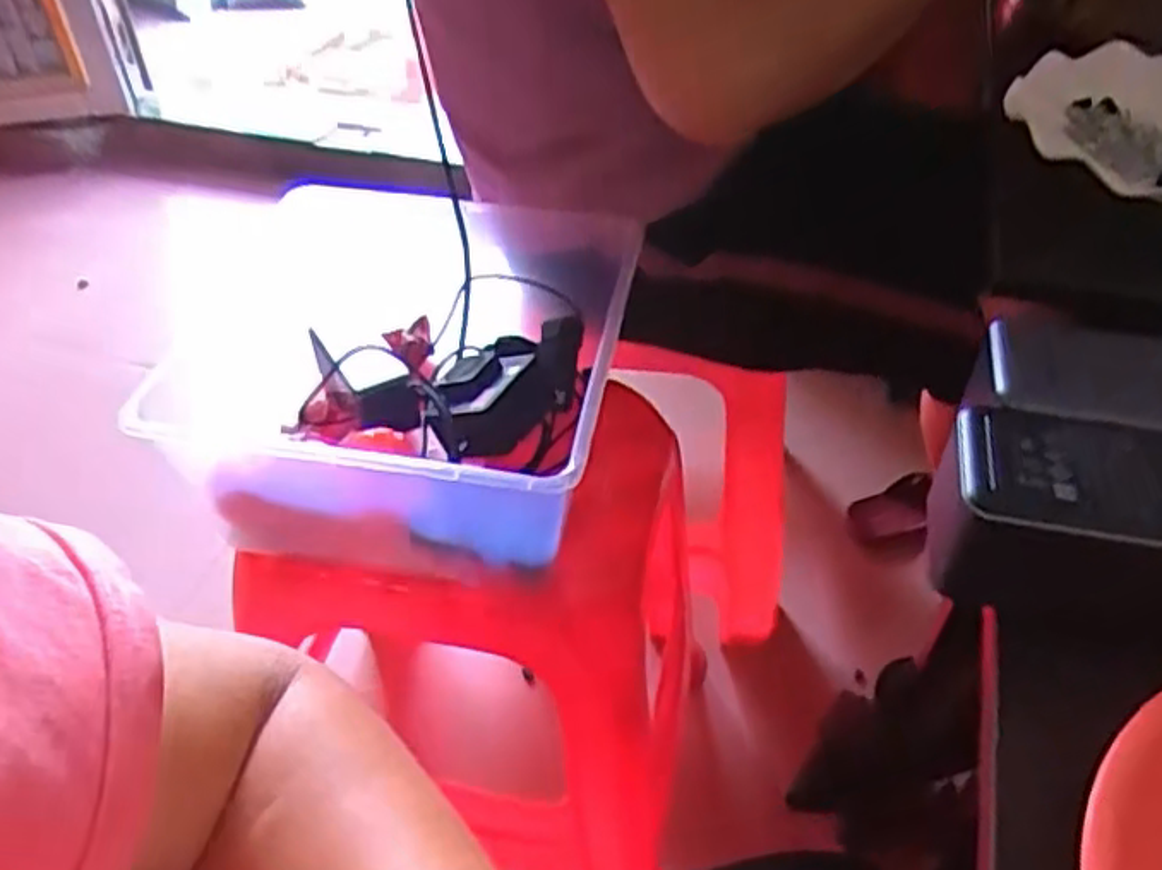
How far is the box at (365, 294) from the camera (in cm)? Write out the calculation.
Opposite edges: (119, 409), (600, 409)
Physical size ≈ 37.5 cm
Apparent size = 600 - 119 = 481 px
Focal length ≈ 970 px
Depth = focal length × physical size / apparent size = 970 × 37.5 / 481 = 75.6 cm
